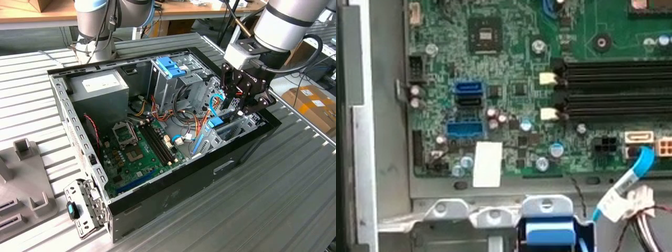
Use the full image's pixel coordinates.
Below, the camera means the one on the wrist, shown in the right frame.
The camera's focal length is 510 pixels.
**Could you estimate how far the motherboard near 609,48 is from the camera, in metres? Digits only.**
0.314

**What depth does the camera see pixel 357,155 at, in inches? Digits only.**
6.4

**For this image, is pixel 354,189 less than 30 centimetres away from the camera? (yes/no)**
Yes.

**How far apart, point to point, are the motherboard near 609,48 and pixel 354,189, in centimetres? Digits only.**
20.1

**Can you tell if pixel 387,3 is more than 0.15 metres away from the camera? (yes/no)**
Yes.

